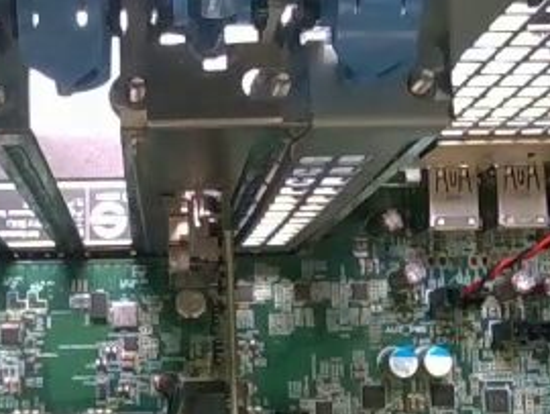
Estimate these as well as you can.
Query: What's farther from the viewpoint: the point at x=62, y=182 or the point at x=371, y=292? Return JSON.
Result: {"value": "point at x=371, y=292"}
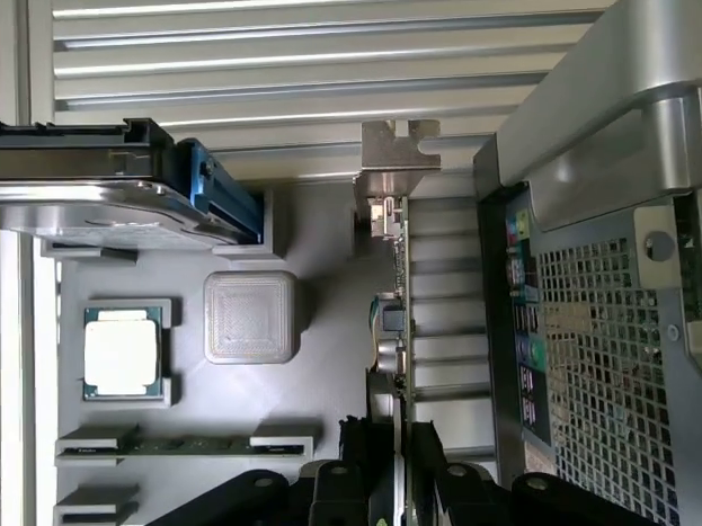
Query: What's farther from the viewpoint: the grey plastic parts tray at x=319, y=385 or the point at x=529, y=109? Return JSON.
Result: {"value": "grey plastic parts tray at x=319, y=385"}
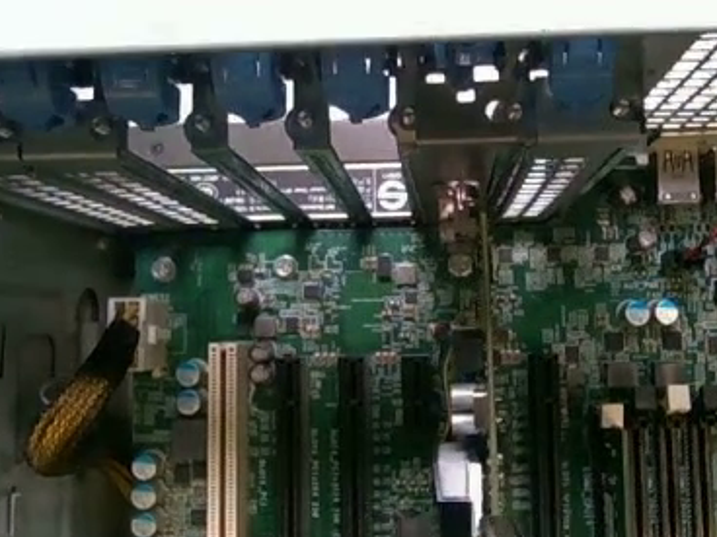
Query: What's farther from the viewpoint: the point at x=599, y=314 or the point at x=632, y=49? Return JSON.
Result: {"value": "point at x=599, y=314"}
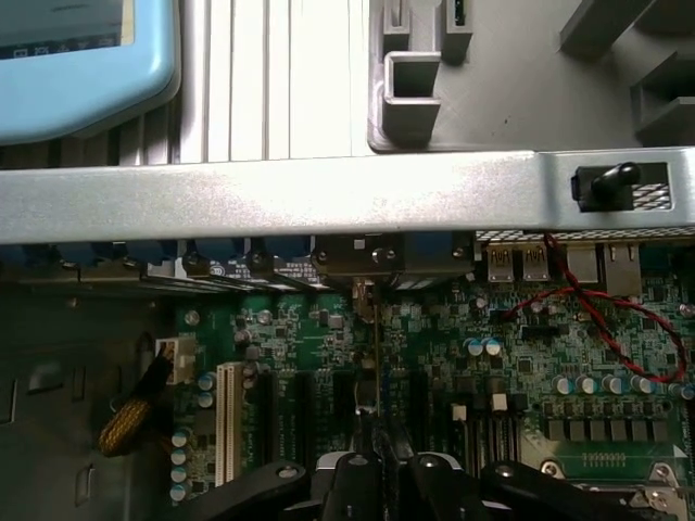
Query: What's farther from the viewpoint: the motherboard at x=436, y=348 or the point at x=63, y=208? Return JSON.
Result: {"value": "motherboard at x=436, y=348"}
